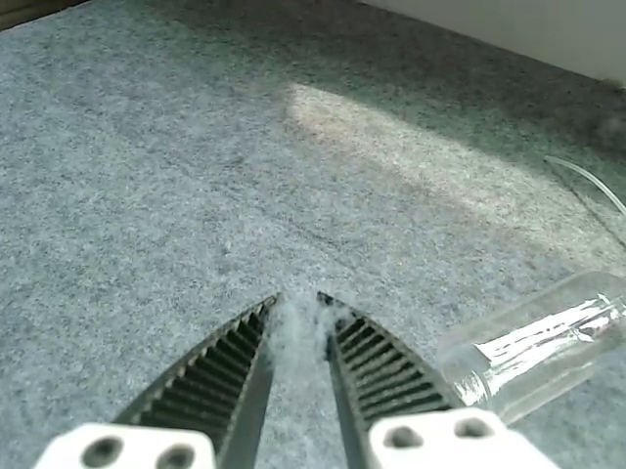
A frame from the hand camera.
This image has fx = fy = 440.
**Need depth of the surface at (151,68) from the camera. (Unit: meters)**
0.358 meters

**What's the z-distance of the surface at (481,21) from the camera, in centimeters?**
41.8 centimeters

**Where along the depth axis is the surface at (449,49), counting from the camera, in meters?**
0.409 meters

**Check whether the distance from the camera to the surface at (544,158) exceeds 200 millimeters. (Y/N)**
Y

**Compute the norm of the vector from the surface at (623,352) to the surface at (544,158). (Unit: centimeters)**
14.7 centimeters

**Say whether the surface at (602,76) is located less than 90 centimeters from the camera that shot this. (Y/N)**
Y

